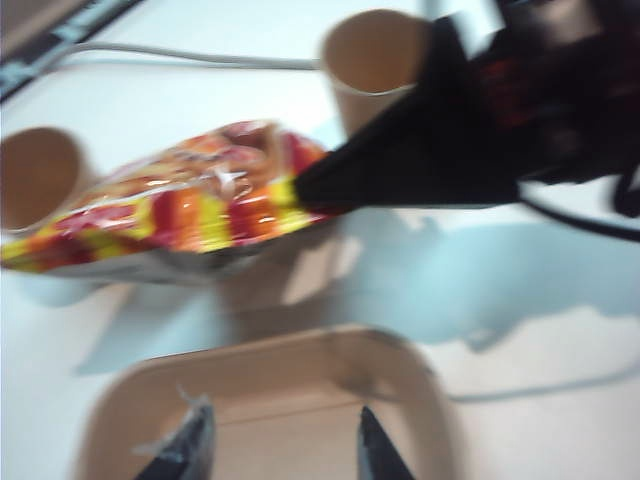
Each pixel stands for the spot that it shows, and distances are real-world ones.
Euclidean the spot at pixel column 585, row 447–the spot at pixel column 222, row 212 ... 23 centimetres.
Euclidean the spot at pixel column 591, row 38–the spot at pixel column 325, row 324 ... 22 centimetres.
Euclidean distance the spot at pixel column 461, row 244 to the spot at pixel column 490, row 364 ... 8 centimetres.
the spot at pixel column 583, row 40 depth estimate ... 11 centimetres.
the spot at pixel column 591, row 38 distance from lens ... 11 centimetres.
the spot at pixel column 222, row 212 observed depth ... 18 centimetres.
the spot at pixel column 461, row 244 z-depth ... 31 centimetres.
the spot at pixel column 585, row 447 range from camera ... 25 centimetres.
